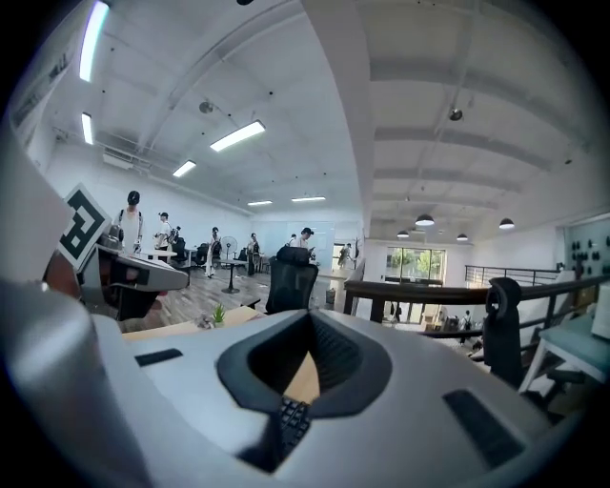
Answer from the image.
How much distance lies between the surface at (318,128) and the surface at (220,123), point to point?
2.14 meters
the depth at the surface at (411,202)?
4.47 meters
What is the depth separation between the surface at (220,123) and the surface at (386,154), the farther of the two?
0.70 meters
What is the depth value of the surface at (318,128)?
2.58 meters
